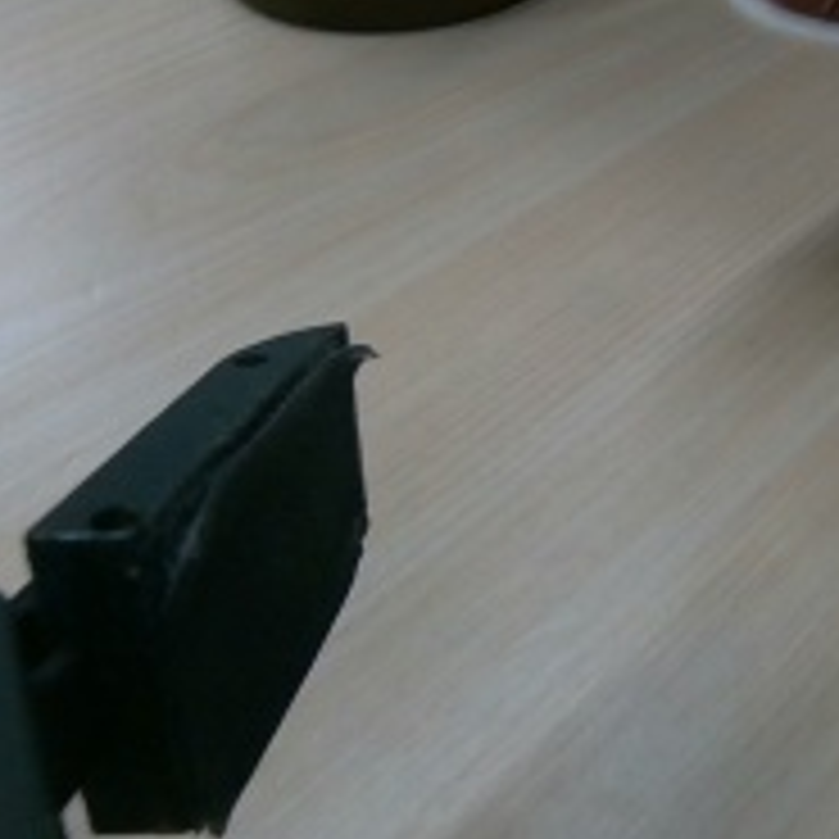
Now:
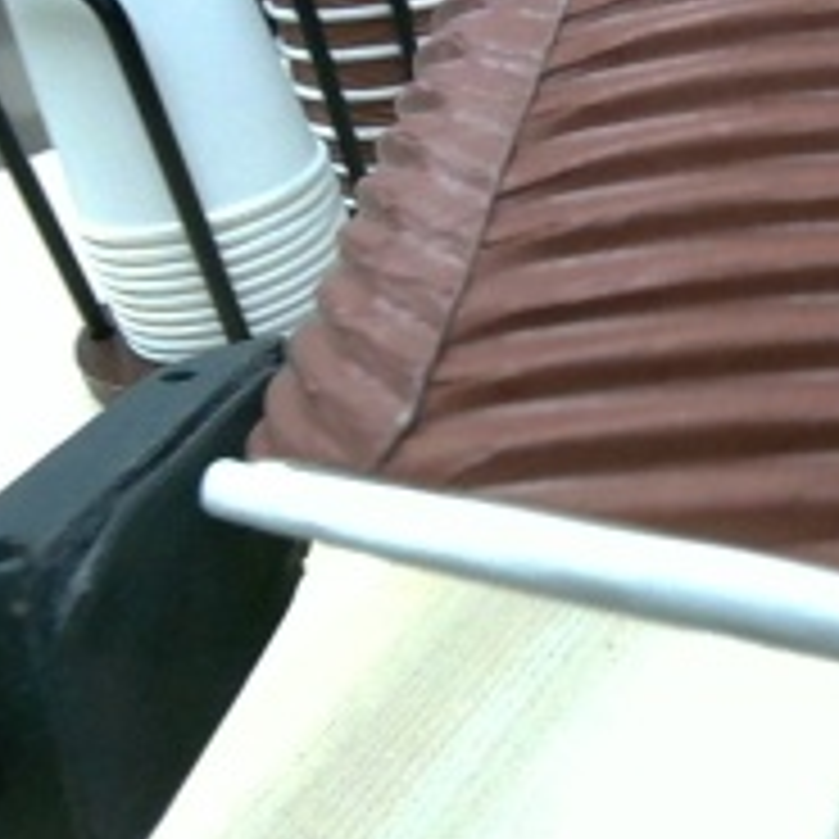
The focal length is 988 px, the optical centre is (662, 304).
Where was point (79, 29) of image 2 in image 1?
out of view
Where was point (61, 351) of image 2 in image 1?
out of view
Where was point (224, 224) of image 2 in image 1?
out of view
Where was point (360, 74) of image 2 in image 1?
out of view
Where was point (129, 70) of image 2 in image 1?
out of view
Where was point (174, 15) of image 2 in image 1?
out of view
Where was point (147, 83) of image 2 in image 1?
out of view
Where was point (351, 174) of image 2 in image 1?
out of view
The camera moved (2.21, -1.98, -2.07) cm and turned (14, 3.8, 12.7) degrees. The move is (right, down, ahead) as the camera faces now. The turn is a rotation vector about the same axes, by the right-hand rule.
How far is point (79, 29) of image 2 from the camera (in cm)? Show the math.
Same point in image 1: out of view, so can't triangulate
Depth by eye ≈ 24.2 cm
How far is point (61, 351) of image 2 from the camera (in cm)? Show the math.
Same point in image 1: out of view, so can't triangulate
Depth by eye ≈ 33.5 cm
